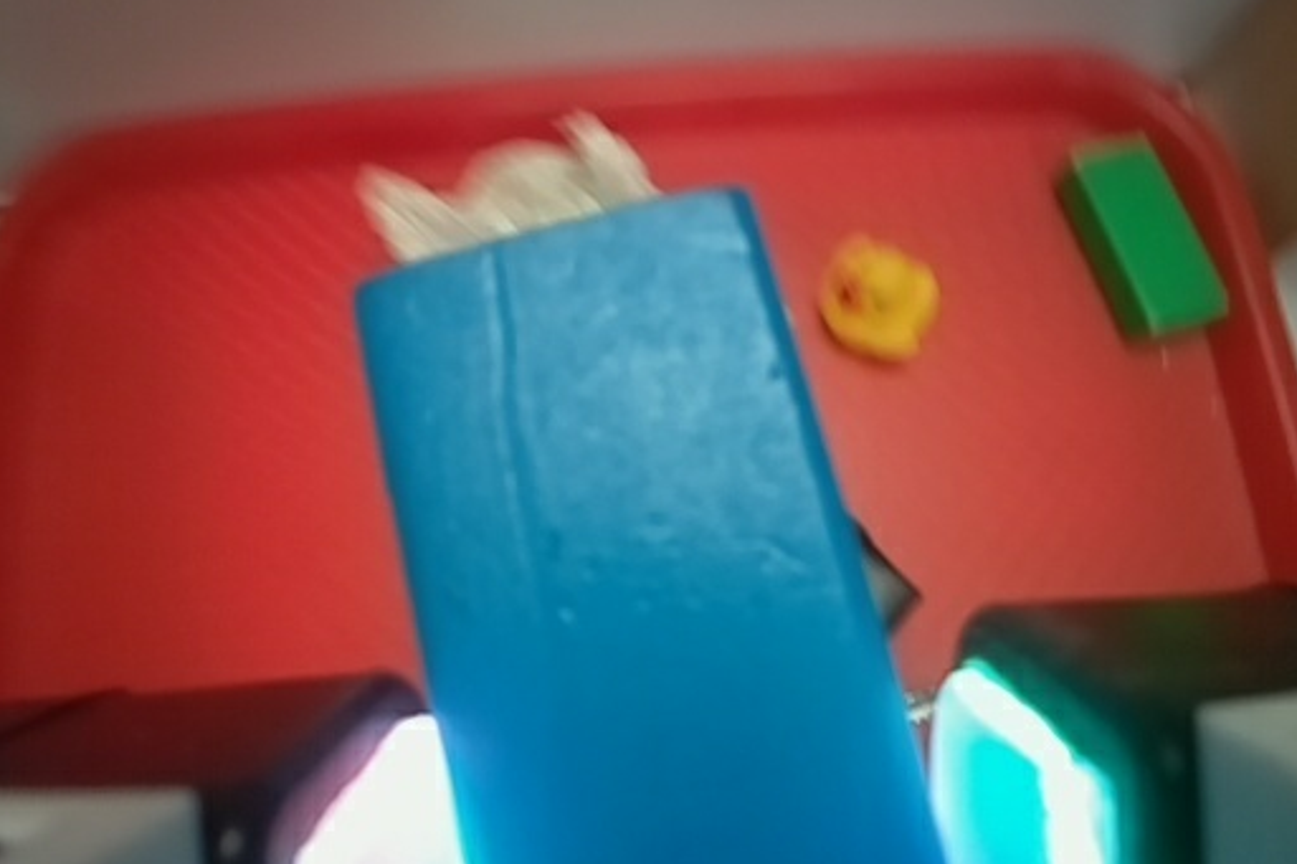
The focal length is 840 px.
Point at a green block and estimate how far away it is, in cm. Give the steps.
Location: (1148, 254)
Edges: (1096, 146), (1181, 327)
Span in pixels = sqrt((1181 - 1096)^2 + (327 - 146)^2) = 200 px
Physical span: about 6.7 cm
Depth = focal length * physical span / span in pixels = 840 * 6.7 / 200 = 28.1 cm
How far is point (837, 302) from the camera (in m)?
0.263
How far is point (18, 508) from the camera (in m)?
0.243
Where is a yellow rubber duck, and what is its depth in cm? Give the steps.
Location: (877, 297)
Edges: (826, 276), (928, 327)
Span in pixels = sqrt((928 - 826)^2 + (327 - 276)^2) = 114 px
Physical span: about 3.6 cm
Depth = focal length * physical span / span in pixels = 840 * 3.6 / 114 = 26.5 cm
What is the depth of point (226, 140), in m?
0.272
